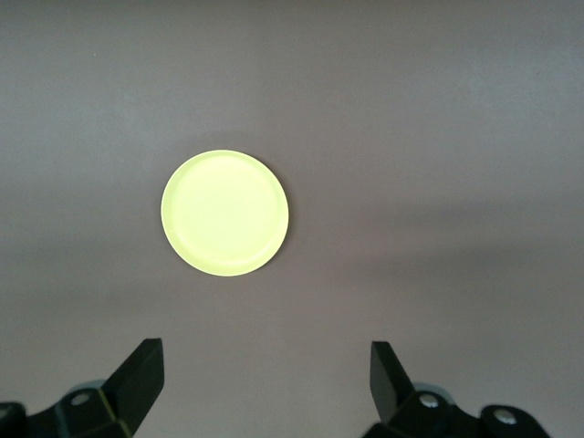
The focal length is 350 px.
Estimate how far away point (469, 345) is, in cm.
54.5
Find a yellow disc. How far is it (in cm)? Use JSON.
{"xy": [224, 209], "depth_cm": 52.8}
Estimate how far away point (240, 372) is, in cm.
57.2
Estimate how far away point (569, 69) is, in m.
0.49
